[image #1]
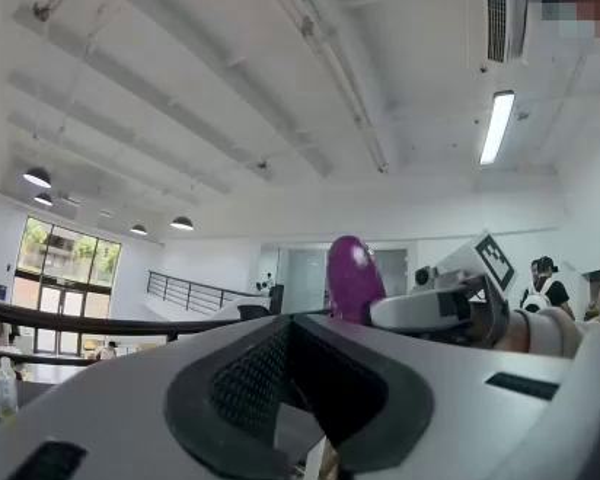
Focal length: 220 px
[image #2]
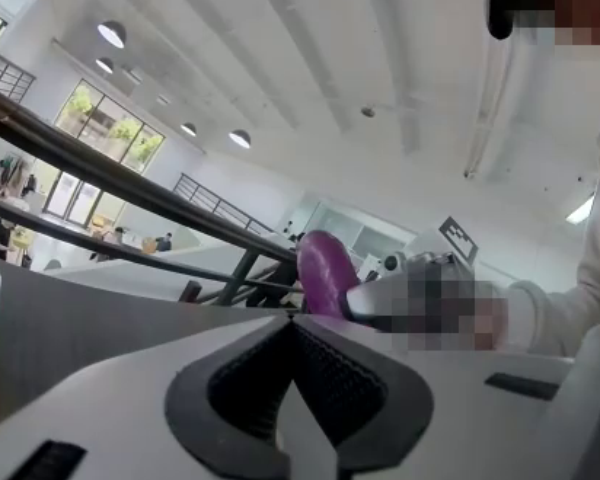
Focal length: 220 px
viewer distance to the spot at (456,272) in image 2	0.2 meters
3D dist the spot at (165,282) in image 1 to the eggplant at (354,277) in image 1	7.3 meters
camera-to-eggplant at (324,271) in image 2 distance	0.2 meters
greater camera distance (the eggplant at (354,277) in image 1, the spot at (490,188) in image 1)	the spot at (490,188) in image 1
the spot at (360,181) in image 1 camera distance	4.0 meters
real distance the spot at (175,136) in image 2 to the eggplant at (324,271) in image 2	7.7 meters
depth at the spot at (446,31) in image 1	1.3 meters
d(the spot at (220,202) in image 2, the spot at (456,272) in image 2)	5.9 meters
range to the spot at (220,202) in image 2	5.5 meters
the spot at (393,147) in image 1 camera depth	3.0 meters
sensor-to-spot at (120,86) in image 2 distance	4.2 meters
